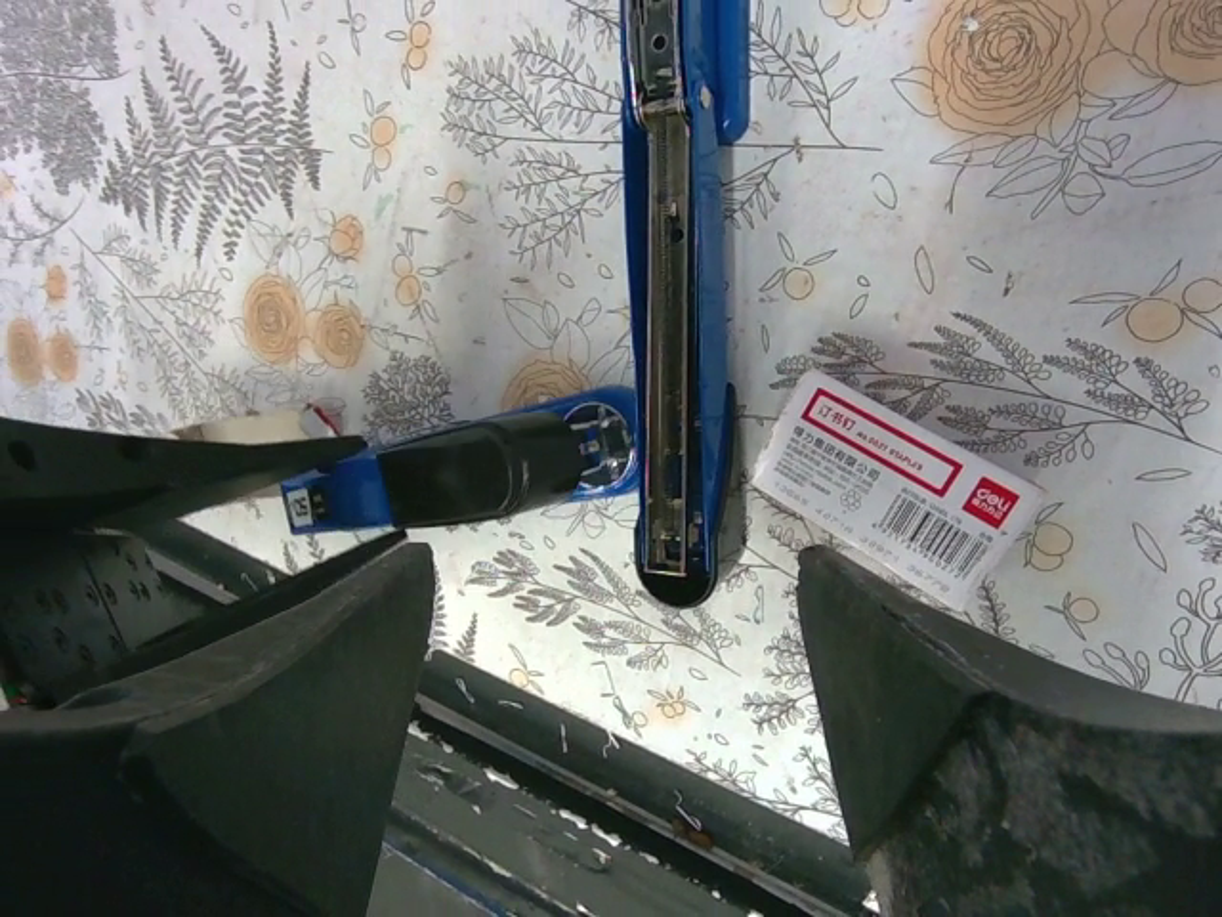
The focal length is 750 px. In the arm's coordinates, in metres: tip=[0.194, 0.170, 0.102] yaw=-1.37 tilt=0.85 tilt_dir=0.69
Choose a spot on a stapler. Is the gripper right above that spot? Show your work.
Stapler: at (684, 46)
Spot straight below the gripper: (750, 494)
Offset right in the image: about -0.017 m
Offset up in the image: about 0.124 m
Image right, in the arm's axes = (cos(yaw), sin(yaw)) = (cos(-1.37), sin(-1.37)) = (0.199, -0.980)
Image up, in the arm's axes = (-sin(yaw), cos(yaw)) = (0.980, 0.199)
Move = offset right * image right + offset up * image up = -0.017 * (0.199, -0.980) + 0.124 * (0.980, 0.199) = (0.118, 0.041) m
Target = tip + move = (0.194, 0.170) + (0.118, 0.041) = (0.312, 0.211) m
Length of the move = sqrt(0.118^2 + 0.041^2) = 0.125 m
Lined up (within 0.02 m)? 0.125 >= 0.02, so no
